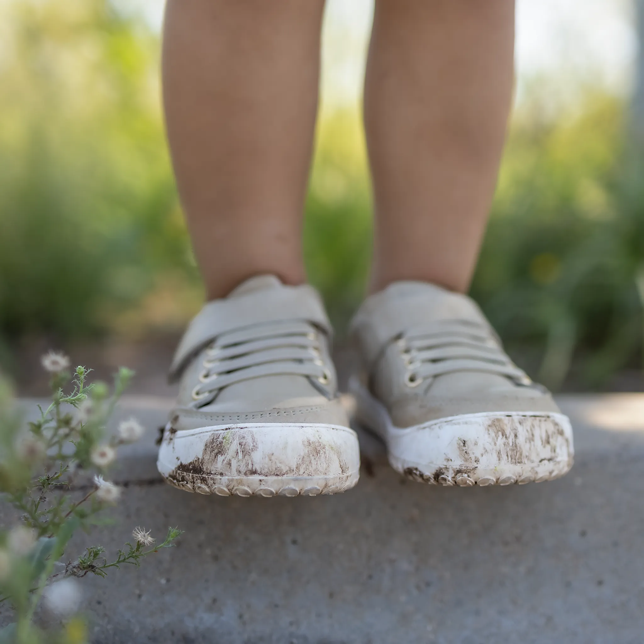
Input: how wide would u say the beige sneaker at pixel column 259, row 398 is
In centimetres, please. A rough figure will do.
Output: 8 centimetres
